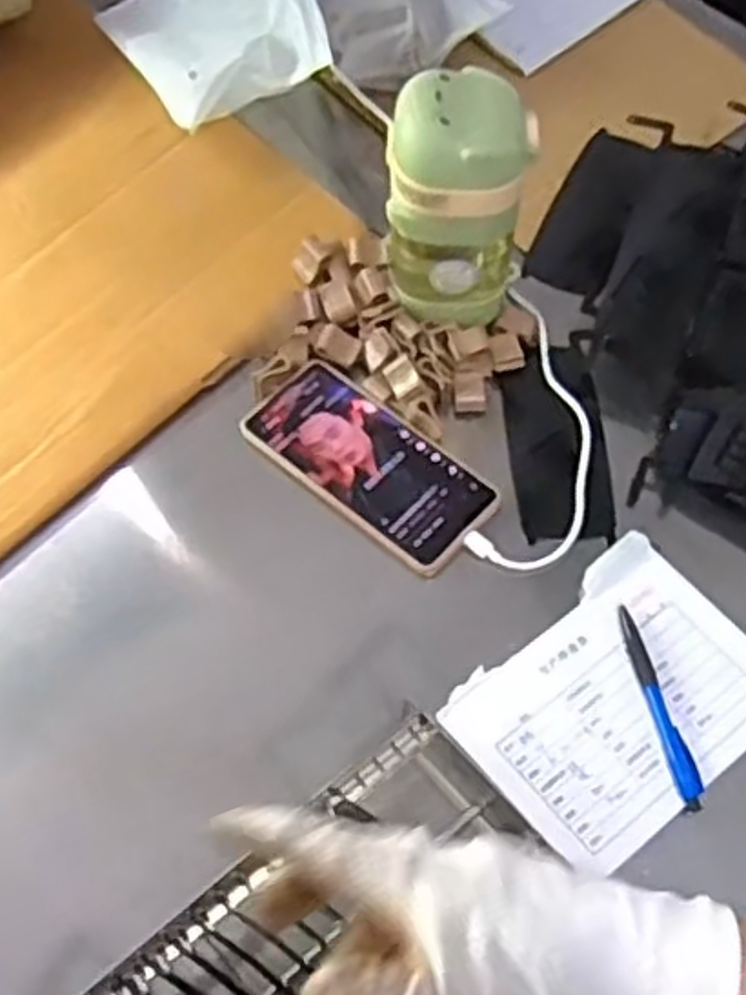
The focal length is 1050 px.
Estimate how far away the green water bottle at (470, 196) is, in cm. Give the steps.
Opposite edges: (475, 68), (428, 323)
Real size across the line of sight ≈ 16.1 cm
Apparent size = √((475 − 428)² + (323 − 68)²) = 259 px
Depth = focal length × real size ÷ apparent size = 1050 × 16.1 ÷ 259 = 65.3 cm
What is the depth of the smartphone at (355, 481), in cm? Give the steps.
Opposite edges: (274, 391), (467, 538)
Real size across the line of sight ≈ 15.3 cm
Apparent size = √((467 − 274)² + (538 − 391)²) = 243 px
Depth = focal length × real size ÷ apparent size = 1050 × 15.3 ÷ 243 = 66.1 cm
